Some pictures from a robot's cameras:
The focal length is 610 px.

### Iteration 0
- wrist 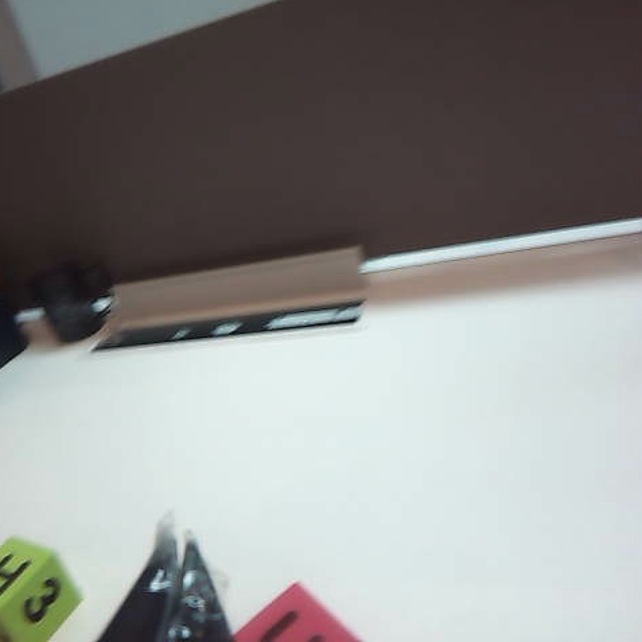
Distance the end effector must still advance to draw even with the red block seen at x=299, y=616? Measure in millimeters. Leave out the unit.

129

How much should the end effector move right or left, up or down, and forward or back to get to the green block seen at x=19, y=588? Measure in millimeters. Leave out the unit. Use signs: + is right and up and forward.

[-137, -280, 185]


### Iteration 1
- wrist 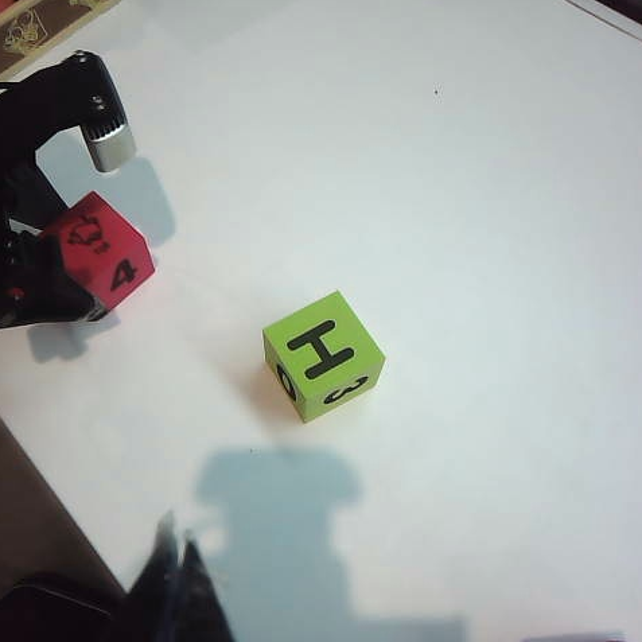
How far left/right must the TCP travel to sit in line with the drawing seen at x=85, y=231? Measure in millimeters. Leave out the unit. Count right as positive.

-93

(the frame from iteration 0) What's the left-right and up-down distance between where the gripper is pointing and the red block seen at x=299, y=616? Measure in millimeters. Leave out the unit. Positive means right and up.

[39, -217]


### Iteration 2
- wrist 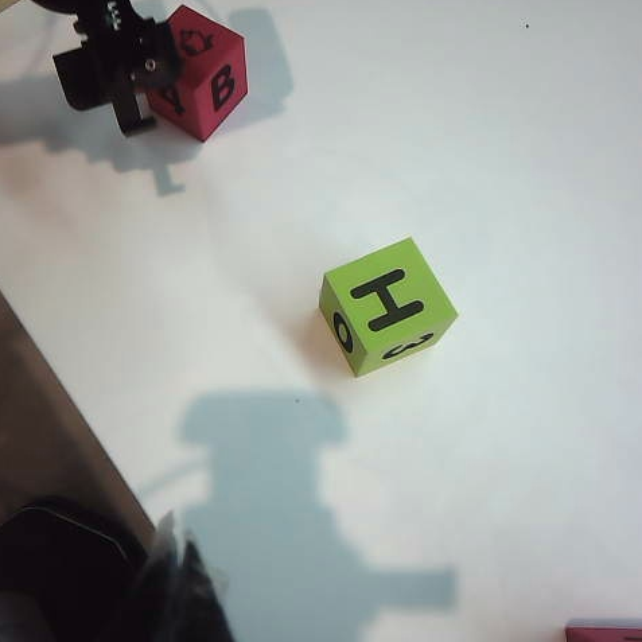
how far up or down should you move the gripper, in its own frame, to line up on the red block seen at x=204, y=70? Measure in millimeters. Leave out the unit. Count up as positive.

14

